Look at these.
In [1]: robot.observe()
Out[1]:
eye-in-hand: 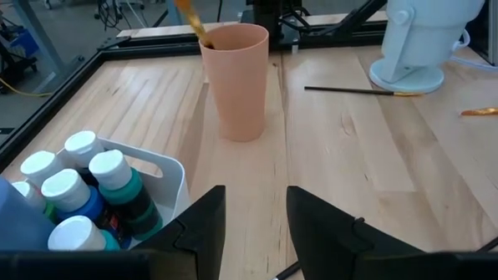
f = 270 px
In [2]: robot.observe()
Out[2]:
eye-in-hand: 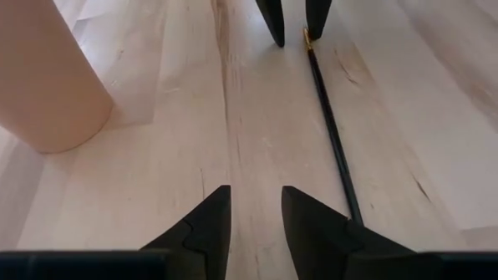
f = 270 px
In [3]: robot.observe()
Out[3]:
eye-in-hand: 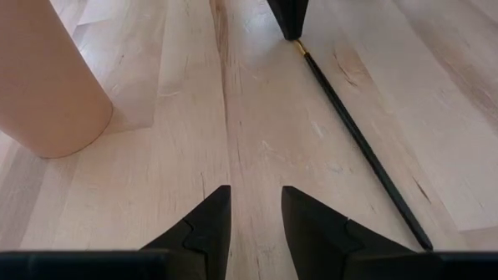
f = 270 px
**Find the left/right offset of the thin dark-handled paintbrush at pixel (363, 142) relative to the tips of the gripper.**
2 inches to the right.

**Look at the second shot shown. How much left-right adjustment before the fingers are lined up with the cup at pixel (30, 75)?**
4 inches to the left.

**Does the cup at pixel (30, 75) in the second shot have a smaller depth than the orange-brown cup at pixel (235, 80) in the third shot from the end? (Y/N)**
Y.

